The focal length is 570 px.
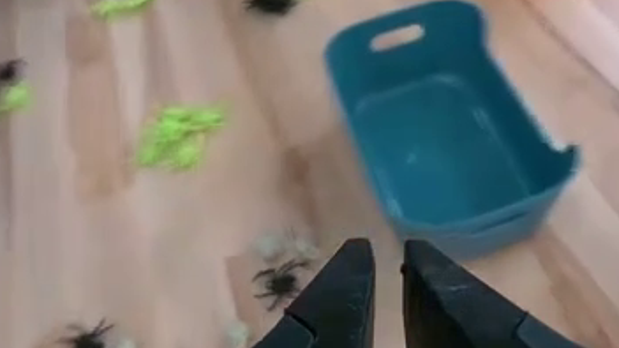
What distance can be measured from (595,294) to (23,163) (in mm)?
385

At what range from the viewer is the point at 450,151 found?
0.354 m

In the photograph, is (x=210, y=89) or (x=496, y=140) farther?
(x=210, y=89)

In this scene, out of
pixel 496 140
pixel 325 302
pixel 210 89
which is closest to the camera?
pixel 325 302

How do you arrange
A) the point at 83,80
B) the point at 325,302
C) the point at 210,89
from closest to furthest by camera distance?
the point at 325,302, the point at 210,89, the point at 83,80

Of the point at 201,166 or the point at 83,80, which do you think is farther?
the point at 83,80

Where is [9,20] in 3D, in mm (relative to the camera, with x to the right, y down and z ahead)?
(-271, -139, 533)

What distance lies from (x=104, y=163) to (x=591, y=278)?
1.048 ft

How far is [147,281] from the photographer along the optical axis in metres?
0.347

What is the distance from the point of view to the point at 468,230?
0.871 feet

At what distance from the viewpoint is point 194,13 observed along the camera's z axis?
0.488 meters

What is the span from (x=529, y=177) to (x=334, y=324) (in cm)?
28.2

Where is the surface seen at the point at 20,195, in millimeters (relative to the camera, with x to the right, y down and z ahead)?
(-199, 15, 406)

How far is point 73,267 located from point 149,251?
0.160ft

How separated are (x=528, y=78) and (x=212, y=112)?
8.71 inches

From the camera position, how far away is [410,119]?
14.70 inches

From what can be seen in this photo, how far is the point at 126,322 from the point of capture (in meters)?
0.334

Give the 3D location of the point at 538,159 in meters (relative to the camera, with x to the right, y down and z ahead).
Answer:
(0.129, -0.008, 0.315)

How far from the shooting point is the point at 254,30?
0.460 meters

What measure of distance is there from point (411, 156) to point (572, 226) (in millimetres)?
103

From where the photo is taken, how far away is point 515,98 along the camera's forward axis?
0.325 metres

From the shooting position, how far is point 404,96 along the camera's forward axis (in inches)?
15.12

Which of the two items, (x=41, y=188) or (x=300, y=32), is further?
(x=300, y=32)
